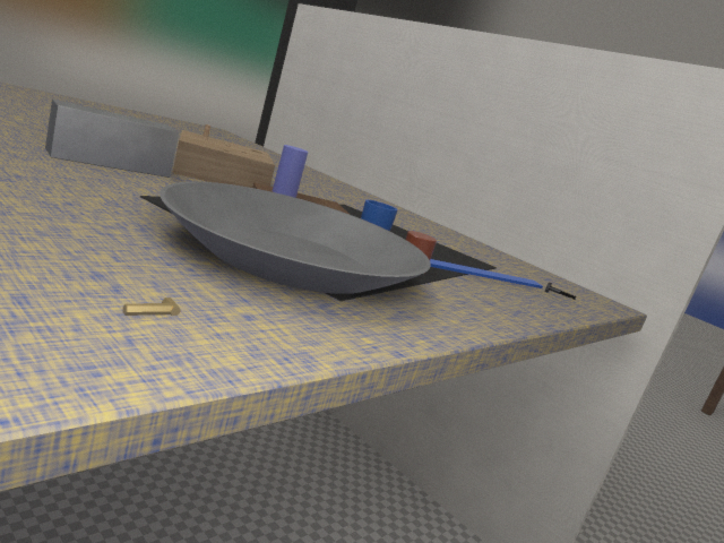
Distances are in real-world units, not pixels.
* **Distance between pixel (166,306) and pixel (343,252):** 29.0 centimeters
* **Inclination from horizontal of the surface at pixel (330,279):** 38 degrees
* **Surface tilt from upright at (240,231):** 88 degrees
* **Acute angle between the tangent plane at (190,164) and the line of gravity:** 0 degrees
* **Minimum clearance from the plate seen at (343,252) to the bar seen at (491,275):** 6.0 centimeters
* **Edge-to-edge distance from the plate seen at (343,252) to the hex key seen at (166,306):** 7.2 centimeters
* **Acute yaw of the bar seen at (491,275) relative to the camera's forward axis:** 66 degrees
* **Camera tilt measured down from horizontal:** 15 degrees
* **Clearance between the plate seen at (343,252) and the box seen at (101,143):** 16.6 centimeters
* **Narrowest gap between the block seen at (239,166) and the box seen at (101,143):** 1.4 centimeters
